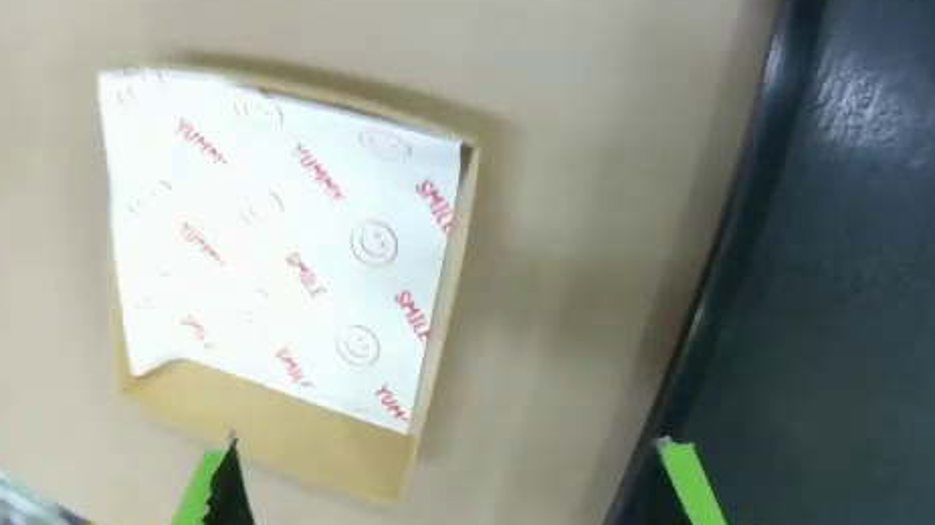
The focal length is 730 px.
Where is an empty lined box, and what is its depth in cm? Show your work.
Location: (291, 275)
Endpoints: (111, 246), (450, 314)
Size in pixels = √((450 − 111)² + (314 − 246)²) = 346 px
Physical size ≈ 13.3 cm
Distance = focal length × physical size ÷ size in pixels = 730 × 13.3 ÷ 346 = 28.1 cm
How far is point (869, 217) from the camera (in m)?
0.208
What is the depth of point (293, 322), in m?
0.288
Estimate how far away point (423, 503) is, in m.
0.303
